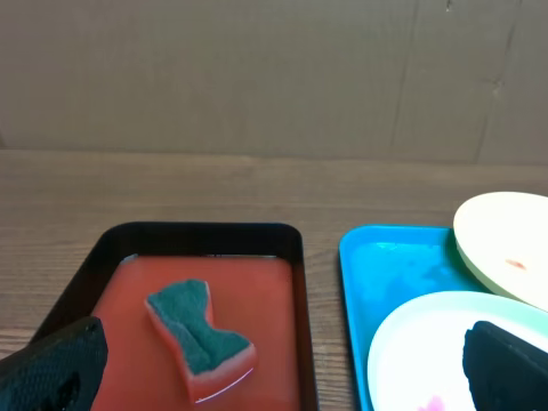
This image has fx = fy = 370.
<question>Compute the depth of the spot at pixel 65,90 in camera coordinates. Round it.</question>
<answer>0.60 m from the camera.</answer>
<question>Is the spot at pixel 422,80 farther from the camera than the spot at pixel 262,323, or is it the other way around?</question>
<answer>The spot at pixel 422,80 is farther.</answer>
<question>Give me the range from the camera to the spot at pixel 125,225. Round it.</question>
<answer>Its depth is about 0.36 m.</answer>
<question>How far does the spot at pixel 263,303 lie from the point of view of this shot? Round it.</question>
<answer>Roughly 0.33 m.</answer>
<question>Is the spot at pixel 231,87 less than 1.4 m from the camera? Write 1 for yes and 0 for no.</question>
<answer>1</answer>
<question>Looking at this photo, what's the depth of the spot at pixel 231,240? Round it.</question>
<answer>Roughly 0.37 m.</answer>
